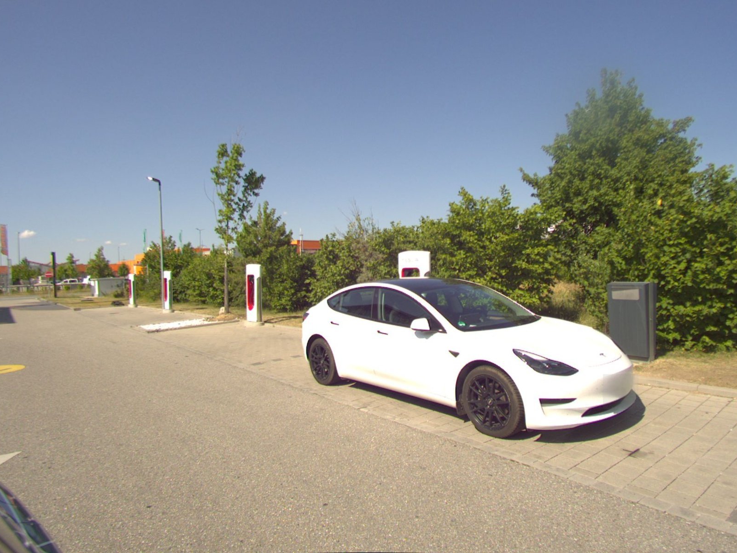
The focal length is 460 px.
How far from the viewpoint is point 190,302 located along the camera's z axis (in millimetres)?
28129

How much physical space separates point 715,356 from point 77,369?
10.2 metres

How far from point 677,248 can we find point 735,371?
2074mm

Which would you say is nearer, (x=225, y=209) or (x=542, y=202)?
(x=542, y=202)

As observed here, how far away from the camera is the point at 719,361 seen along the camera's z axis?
241 inches

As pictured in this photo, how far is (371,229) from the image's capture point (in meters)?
13.9

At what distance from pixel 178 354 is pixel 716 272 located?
9.65 m

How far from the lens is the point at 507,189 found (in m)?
10.6

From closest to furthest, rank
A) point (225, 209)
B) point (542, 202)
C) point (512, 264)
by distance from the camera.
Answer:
point (512, 264), point (542, 202), point (225, 209)

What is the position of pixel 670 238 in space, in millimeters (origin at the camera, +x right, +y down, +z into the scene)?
(4742, -577, 7164)

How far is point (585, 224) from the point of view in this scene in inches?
489

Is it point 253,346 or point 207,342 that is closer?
point 253,346

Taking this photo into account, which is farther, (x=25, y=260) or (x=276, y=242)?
(x=25, y=260)

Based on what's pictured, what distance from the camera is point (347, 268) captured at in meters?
14.0

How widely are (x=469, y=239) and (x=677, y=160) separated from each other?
17.2ft

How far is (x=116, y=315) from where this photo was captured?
72.2ft

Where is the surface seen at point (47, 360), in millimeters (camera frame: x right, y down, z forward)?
(-6327, 1599, 9112)

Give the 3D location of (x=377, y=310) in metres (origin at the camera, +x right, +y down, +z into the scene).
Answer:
(0.11, 0.40, 5.60)

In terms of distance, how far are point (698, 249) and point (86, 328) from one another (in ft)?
56.1

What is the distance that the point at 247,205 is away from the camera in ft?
55.8

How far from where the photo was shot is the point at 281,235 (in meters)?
28.0

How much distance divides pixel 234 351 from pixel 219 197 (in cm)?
796

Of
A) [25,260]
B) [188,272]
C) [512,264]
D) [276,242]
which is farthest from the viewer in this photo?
[25,260]
